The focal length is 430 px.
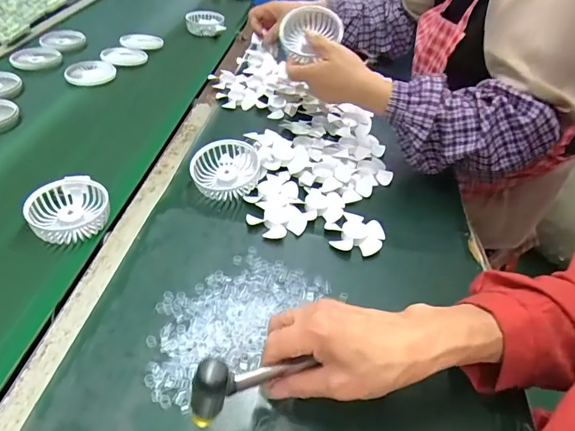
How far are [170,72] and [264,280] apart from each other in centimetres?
64.7

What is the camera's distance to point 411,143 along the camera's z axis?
0.578m

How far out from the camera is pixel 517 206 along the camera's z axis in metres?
0.744

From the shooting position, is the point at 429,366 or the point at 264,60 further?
the point at 264,60

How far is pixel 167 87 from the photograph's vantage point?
91.2 cm

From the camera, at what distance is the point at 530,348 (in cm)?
32.9

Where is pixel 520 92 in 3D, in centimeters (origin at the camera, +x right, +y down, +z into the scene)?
(27.8, -14.8, 51.4)

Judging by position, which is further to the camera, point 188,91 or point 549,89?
point 188,91

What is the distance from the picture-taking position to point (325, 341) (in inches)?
11.81

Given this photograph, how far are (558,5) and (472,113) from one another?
0.496 feet

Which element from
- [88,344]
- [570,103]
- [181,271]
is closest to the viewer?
[88,344]

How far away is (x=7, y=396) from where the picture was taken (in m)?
0.348

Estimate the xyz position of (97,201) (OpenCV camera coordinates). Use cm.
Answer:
(-23.7, -1.8, 52.9)

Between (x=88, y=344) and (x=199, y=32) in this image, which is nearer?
(x=88, y=344)

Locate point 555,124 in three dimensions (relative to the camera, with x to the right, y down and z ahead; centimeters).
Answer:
(31.9, -10.9, 51.4)

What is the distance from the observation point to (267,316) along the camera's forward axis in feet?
1.327

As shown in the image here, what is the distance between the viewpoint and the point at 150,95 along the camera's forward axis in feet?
2.897

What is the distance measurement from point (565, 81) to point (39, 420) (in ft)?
2.181

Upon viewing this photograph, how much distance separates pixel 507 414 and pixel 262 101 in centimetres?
57.3

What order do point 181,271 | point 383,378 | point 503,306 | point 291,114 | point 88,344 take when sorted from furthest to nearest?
point 291,114 → point 181,271 → point 88,344 → point 503,306 → point 383,378

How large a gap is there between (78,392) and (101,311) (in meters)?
0.081

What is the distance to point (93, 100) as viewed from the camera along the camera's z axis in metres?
0.789

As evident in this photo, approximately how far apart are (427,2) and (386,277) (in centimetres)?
63.0
